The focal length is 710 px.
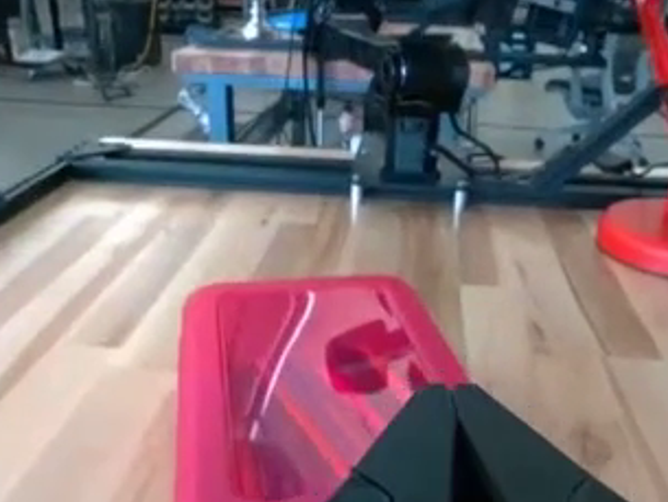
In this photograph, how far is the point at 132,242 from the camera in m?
0.632

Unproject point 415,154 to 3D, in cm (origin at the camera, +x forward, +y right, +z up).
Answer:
(73.5, 8.4, 9.8)

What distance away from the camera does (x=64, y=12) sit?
5.210 metres

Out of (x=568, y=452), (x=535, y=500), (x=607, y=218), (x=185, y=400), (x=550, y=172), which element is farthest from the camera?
(x=550, y=172)

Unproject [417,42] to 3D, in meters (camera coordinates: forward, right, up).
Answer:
(0.694, 0.081, 0.199)

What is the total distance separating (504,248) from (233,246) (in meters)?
0.240

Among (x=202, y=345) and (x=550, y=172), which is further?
(x=550, y=172)

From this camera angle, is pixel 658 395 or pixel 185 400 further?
pixel 658 395

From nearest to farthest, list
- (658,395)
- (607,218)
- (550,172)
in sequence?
(658,395) < (607,218) < (550,172)

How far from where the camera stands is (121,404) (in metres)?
0.407

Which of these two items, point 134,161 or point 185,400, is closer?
point 185,400

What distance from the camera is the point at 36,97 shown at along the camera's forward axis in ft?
16.741

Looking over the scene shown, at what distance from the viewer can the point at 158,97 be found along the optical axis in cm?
506.9

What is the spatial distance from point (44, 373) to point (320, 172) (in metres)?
0.418

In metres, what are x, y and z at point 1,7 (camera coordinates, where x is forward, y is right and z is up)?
(5.075, -2.231, 1.628)

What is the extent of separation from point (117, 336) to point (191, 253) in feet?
0.477

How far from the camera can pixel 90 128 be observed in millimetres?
4344

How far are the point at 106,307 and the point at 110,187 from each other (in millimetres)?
287

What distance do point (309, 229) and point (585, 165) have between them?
0.972ft

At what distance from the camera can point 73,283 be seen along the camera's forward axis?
555 mm

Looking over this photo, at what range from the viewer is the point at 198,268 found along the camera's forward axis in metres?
0.583

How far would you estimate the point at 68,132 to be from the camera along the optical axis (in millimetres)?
4283

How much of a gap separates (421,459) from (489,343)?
1.346 feet
